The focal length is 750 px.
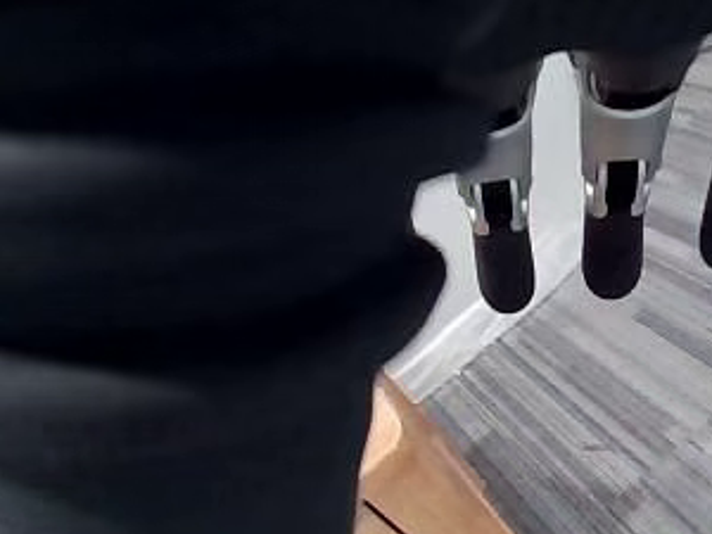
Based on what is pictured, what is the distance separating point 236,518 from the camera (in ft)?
0.215

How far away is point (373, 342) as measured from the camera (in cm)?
6.6

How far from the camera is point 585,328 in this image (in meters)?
1.023

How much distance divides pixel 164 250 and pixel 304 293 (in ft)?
0.039

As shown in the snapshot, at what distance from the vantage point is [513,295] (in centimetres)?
19.2

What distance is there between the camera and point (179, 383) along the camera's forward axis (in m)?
0.059

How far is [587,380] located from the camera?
3.090ft

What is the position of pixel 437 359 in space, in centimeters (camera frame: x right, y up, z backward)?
(12.3, -13.8, -113.1)

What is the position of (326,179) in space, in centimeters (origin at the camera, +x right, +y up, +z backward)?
(-0.2, 0.6, -5.9)

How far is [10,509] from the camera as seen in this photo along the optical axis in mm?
66

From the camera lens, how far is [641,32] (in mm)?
77

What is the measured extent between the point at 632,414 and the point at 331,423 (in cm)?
87.3

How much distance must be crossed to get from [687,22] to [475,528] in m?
0.409

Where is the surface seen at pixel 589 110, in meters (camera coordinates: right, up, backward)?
(0.047, 0.031, -0.155)

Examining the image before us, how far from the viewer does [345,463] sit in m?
0.071
